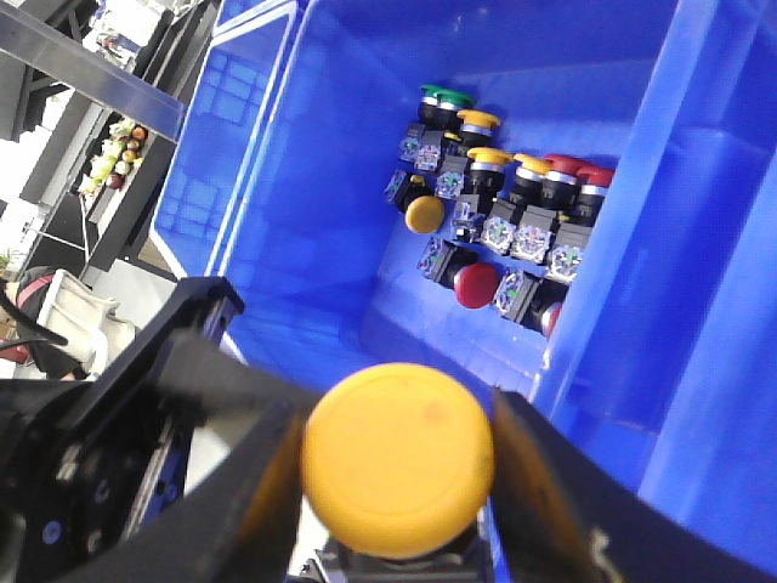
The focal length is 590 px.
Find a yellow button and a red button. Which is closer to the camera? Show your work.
Yellow button: at (397, 446), depth ≈ 9.9 cm
Red button: at (476, 284), depth ≈ 45.3 cm
Comparison: 9.9 < 45.3
Closer: yellow button
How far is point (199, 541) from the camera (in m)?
0.07
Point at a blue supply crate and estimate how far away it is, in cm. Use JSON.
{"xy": [657, 90], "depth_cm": 18.9}
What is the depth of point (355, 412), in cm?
10.2
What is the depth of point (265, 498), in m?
0.09
